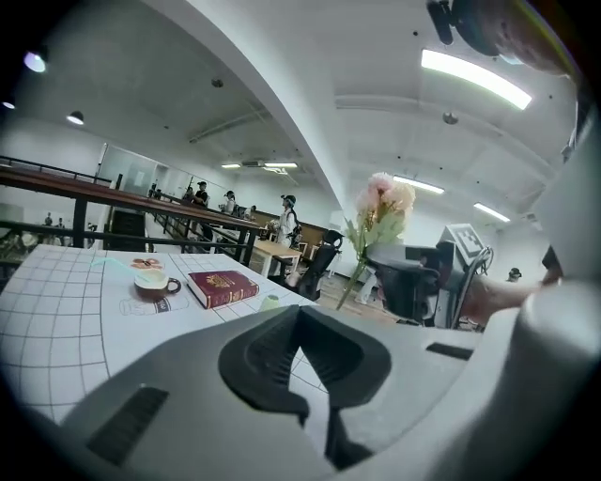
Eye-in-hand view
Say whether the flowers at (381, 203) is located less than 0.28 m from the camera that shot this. Yes.
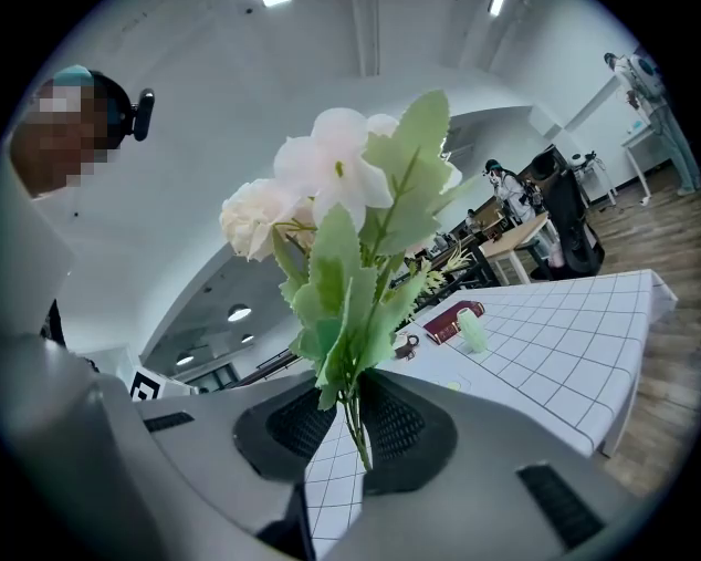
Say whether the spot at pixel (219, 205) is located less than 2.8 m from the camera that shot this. Yes.
